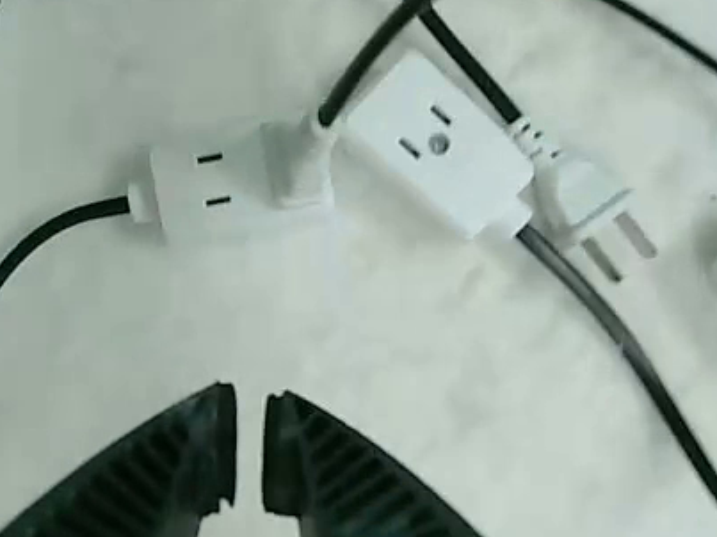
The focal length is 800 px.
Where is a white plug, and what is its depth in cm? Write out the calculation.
Position in the image: (418, 127)
Endpoints: (374, 88), (525, 224)
Span in the image = √((525 - 374)² + (224 - 88)²) = 203 px
Physical span ≈ 5.4 cm
Depth = focal length · physical span / span in the image = 800 · 5.4 / 203 = 21.3 cm
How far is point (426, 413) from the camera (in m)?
0.226
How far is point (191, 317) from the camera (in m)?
0.229
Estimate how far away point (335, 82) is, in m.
0.228
